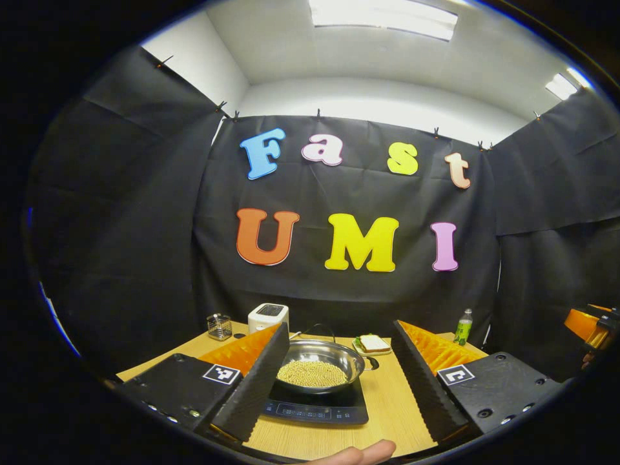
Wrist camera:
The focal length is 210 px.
What's the distance to the pot @ <320, 361> from the camera position? Answer in centimeters. Leave out the unit. 50.3
What depth does the camera see the point at <262, 165> at? Answer in centimeters. Leave out the unit. 106.1
How far is the point at <390, 239> from me, looking through this camera? Answer in centimeters. Leave out the unit. 93.3
Can you measure the pot @ <320, 361> to the point at <262, 165>? Answer in centimeters. Leave out the unit. 105.3
How far back is the point at <454, 172> relative to the point at <307, 370>, as seen by the camera? Answer in centimeters. Leave out the unit. 47.0
Give me the direct distance from the point at <454, 172> to the point at <307, 370>. Answer in centimeters. Leave out the unit. 127.6
